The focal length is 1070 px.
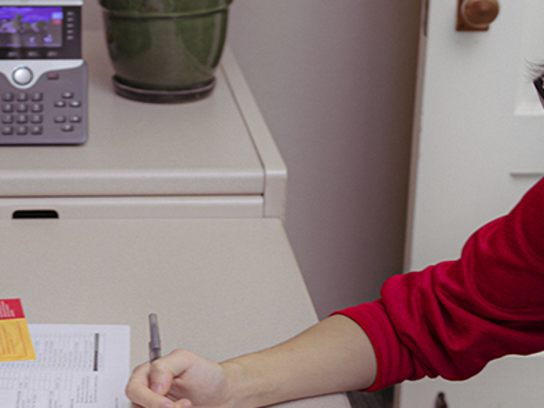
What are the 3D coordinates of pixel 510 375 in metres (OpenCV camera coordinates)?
(0.41, 0.30, 1.96)

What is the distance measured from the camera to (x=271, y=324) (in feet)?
3.60

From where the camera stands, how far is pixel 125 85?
160 cm

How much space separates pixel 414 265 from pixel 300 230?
43 centimetres

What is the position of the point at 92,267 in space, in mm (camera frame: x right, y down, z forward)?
(-204, 72, 1197)

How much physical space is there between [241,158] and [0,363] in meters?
0.50

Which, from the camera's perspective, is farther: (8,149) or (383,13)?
(383,13)

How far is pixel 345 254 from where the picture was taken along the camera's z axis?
229 centimetres

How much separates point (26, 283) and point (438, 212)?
0.87 m

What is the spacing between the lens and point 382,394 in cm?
225

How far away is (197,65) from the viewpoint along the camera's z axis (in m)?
1.58

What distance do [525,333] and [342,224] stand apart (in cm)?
119

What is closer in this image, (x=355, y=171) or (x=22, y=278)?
(x=22, y=278)

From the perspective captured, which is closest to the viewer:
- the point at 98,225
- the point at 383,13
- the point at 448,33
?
the point at 98,225

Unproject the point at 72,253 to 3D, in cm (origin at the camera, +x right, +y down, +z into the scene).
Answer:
(-23, 6, 123)

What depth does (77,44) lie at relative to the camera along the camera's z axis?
4.93 ft

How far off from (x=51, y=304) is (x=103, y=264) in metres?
0.11

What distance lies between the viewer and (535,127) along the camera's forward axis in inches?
70.2

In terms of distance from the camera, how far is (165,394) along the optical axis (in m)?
0.91

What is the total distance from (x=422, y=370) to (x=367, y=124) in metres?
1.12

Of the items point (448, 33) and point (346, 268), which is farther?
point (346, 268)

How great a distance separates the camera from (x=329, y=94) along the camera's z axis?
2.13 metres

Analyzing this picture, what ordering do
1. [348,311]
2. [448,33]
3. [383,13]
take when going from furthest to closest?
[383,13], [448,33], [348,311]
